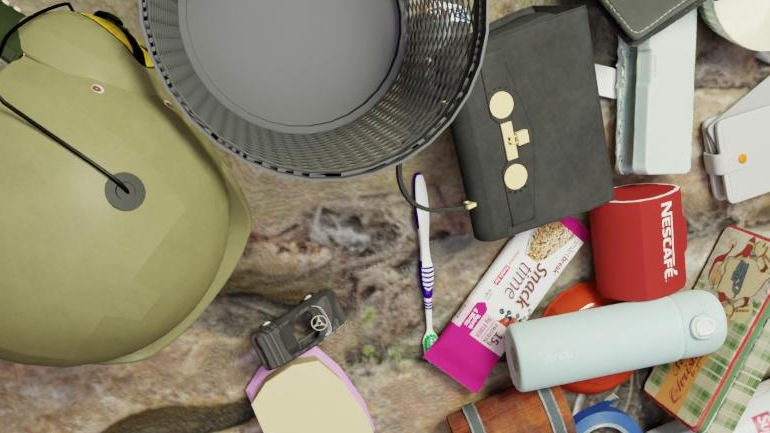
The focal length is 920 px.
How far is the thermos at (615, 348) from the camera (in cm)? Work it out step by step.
Opposite edges: (507, 360), (726, 317)
Actual span parallel to the image plane: about 21.2 cm
Span in the image = sqrt((726 - 507)^2 + (360 - 317)^2) = 223 px
Depth = focal length * actual span / span in the image = 920 * 21.2 / 223 = 87.5 cm
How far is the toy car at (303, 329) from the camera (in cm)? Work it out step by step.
Opposite edges: (257, 355), (339, 303)
Actual span parallel to the image plane: about 8.7 cm
Span in the image = sqrt((339 - 257)^2 + (355 - 303)^2) = 97 px
Depth = focal length * actual span / span in the image = 920 * 8.7 / 97 = 82.5 cm
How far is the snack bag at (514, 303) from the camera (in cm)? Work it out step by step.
Opposite edges: (572, 216), (455, 380)
Actual span parallel to the image plane: about 19.5 cm
Span in the image = sqrt((572 - 455)^2 + (380 - 216)^2) = 201 px
Depth = focal length * actual span / span in the image = 920 * 19.5 / 201 = 89.3 cm
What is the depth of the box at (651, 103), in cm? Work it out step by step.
Opposite edges: (686, 14), (680, 174)
Actual span parallel to the image plane: about 15.2 cm
Span in the image = sqrt((686 - 680)^2 + (174 - 14)^2) = 160 px
Depth = focal length * actual span / span in the image = 920 * 15.2 / 160 = 87.4 cm
